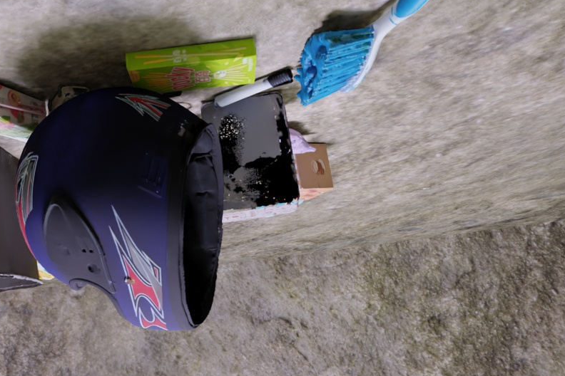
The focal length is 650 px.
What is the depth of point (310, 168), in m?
1.24
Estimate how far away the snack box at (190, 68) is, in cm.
81.7
